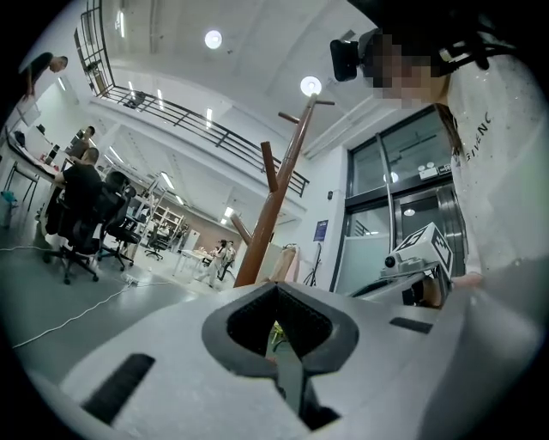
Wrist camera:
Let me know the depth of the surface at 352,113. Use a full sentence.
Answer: The range from the camera to the surface at 352,113 is 8.4 feet.
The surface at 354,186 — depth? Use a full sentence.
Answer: The surface at 354,186 has a depth from the camera of 9.4 feet.
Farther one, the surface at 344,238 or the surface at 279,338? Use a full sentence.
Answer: In terms of distance to the camera, between the surface at 344,238 and the surface at 279,338 the larger belongs to the surface at 344,238.
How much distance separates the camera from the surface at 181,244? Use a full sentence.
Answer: The camera is separated from the surface at 181,244 by 19.2 feet.
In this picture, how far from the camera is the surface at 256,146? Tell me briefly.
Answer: The surface at 256,146 is at a depth of 11.0 feet.
